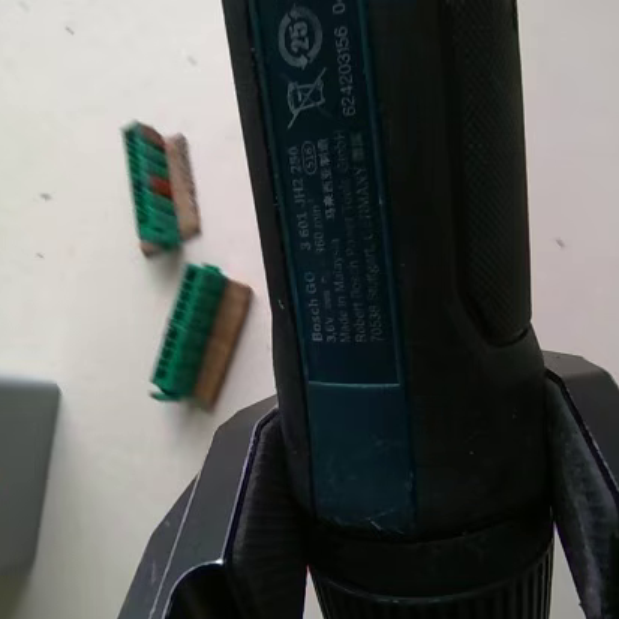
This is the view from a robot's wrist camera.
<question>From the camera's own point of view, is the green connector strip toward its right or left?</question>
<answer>left</answer>
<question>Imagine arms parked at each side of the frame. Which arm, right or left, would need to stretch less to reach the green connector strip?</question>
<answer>left</answer>
